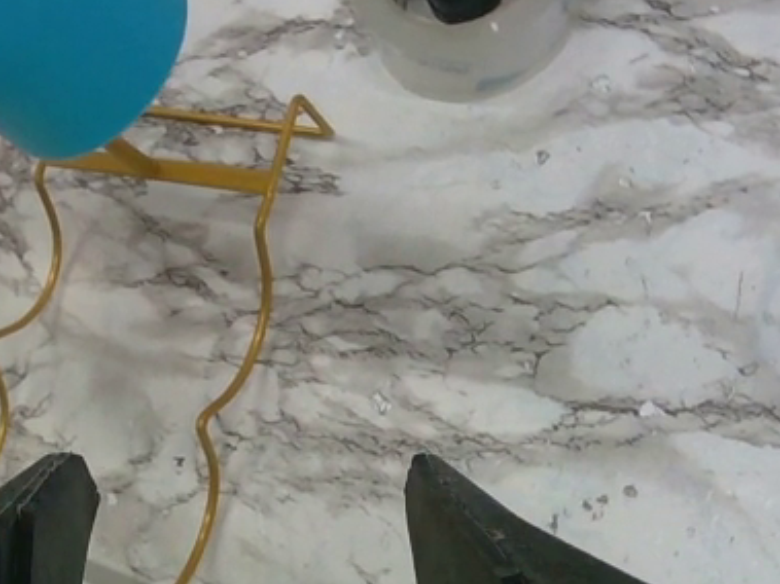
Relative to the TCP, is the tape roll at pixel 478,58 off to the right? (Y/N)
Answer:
Y
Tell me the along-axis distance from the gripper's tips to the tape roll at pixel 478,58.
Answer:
28.0 centimeters
